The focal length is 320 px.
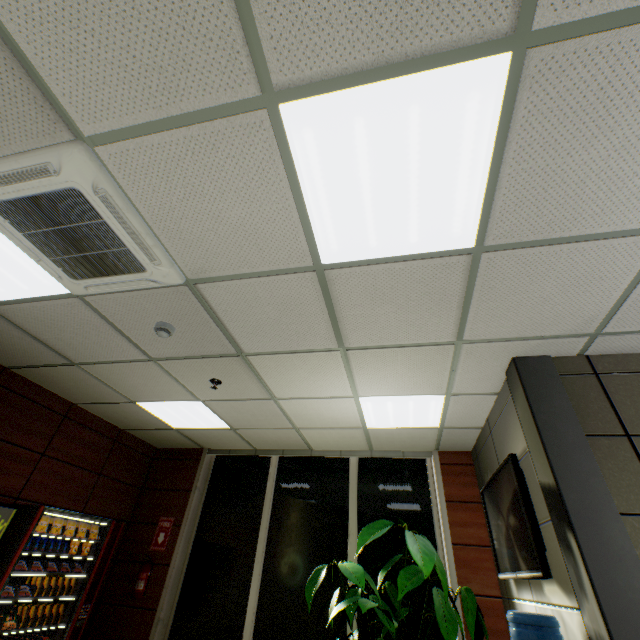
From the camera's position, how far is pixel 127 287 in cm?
241

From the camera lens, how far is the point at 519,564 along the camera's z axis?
9.23 feet

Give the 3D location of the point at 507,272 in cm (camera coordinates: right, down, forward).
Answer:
(122, -31, 208)

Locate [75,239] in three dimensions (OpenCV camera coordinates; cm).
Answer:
(-157, -52, 206)

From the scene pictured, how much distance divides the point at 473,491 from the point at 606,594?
9.59 feet

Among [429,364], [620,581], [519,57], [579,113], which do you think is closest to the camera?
[519,57]

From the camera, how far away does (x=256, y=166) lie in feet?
5.43

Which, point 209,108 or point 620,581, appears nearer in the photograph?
point 209,108

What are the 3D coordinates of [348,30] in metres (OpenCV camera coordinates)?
(0.11, -1.10, 1.22)

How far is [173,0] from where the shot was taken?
3.89ft

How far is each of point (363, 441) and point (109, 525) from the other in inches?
138

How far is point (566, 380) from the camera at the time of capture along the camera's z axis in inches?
104

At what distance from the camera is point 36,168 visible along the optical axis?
1702mm

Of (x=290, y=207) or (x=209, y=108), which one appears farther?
(x=290, y=207)

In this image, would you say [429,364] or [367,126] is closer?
[367,126]

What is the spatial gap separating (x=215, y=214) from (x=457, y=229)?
1.42 meters

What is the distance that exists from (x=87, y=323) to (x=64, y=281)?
642 millimetres

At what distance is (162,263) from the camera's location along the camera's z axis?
2189mm

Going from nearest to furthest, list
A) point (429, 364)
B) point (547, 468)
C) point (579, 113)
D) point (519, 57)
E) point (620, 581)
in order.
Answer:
point (519, 57) → point (579, 113) → point (620, 581) → point (547, 468) → point (429, 364)

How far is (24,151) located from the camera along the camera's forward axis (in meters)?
1.70

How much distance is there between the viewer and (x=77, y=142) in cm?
162

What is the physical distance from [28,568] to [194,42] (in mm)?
4758

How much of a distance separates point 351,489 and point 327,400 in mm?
2114
